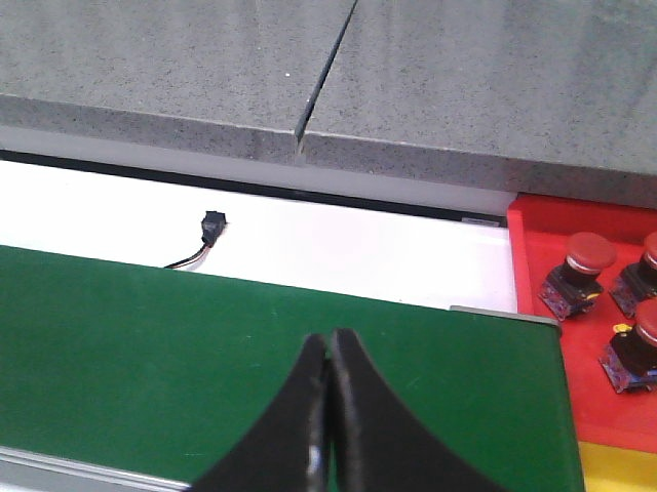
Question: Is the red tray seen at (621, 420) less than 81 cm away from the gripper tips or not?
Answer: yep

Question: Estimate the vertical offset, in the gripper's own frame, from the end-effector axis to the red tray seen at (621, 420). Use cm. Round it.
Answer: For the arm to point straight at the red tray seen at (621, 420), its up/down shift in the gripper's own frame is 19 cm down.

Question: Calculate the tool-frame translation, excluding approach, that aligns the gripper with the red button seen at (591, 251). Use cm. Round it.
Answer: Shift 20 cm to the right and 8 cm down.

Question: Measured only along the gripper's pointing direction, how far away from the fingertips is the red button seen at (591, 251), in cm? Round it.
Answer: Estimated 27 cm.

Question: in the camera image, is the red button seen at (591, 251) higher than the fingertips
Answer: Yep.

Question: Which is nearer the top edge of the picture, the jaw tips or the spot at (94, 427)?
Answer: The jaw tips are nearer the top of the picture than the spot at (94, 427).

